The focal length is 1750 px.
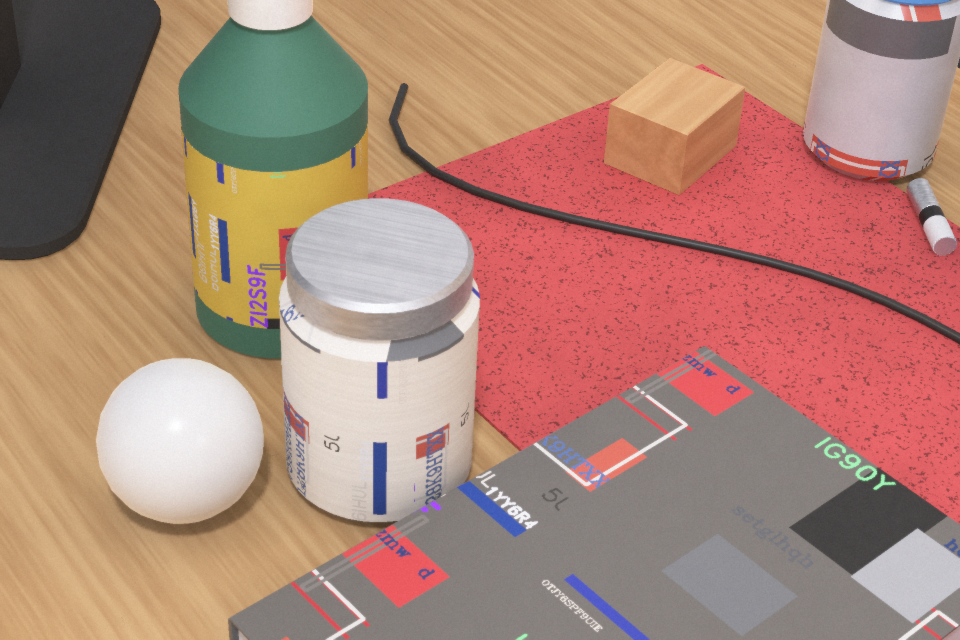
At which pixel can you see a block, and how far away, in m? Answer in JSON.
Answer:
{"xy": [673, 125], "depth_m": 0.758}

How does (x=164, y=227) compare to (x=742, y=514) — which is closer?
(x=742, y=514)

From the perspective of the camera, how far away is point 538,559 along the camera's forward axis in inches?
22.59

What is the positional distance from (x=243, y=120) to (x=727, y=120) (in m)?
0.260

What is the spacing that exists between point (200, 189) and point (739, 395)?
212mm

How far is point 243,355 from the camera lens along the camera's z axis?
26.80 inches

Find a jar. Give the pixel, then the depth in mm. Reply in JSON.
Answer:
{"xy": [378, 358], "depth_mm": 560}

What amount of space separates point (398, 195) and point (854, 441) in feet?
0.759

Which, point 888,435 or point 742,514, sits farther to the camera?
point 888,435

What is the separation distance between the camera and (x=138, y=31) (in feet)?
2.788

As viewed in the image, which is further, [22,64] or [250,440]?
[22,64]

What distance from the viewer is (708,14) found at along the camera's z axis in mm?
906

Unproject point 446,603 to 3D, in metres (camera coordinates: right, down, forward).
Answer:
(-0.011, 0.091, 0.557)

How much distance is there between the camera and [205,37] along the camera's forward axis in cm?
86.8

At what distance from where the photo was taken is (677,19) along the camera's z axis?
0.901 meters

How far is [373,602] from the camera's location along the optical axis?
21.91 inches

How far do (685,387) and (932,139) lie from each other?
0.214 metres

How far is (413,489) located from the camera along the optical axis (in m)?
0.599

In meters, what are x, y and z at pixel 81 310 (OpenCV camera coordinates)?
(-0.159, -0.004, 0.698)
